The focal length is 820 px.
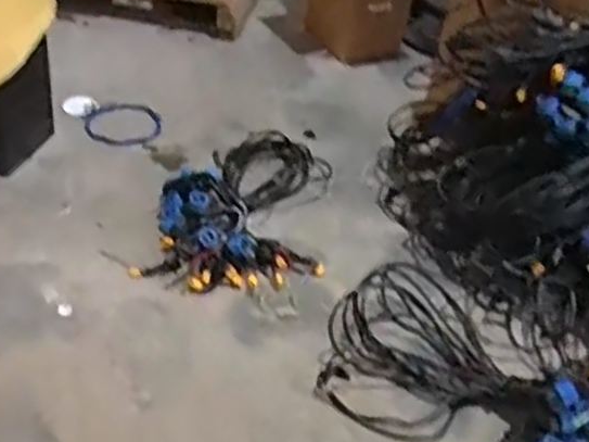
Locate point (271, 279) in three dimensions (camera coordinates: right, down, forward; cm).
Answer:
(-3.6, 9.3, 129.5)

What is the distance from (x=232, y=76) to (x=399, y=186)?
494 mm

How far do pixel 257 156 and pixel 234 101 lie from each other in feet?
0.755

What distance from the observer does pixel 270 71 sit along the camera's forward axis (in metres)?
1.792

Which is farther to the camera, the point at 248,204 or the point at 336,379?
the point at 248,204

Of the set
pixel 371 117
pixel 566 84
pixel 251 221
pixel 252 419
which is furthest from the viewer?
pixel 371 117

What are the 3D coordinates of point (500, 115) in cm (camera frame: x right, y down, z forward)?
(32.7, -16.8, 132.7)

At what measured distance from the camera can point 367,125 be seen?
1664mm

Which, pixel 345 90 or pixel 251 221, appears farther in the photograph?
pixel 345 90

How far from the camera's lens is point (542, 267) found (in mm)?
1260

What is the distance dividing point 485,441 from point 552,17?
27.60 inches

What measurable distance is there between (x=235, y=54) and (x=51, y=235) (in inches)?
27.05

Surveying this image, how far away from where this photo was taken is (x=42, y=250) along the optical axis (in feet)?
4.254

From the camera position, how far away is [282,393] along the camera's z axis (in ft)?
3.757

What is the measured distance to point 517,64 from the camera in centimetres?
129.6

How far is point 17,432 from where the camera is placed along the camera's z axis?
1045 millimetres

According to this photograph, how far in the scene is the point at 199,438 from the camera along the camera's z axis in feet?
3.548

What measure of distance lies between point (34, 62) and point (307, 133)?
55.0cm

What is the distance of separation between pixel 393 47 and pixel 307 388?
982mm

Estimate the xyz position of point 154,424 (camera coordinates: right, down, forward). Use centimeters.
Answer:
(-18.7, 27.2, 108.3)

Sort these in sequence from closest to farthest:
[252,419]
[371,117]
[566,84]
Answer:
[252,419], [566,84], [371,117]

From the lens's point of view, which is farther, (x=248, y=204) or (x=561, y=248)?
(x=248, y=204)

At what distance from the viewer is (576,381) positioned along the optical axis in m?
1.068
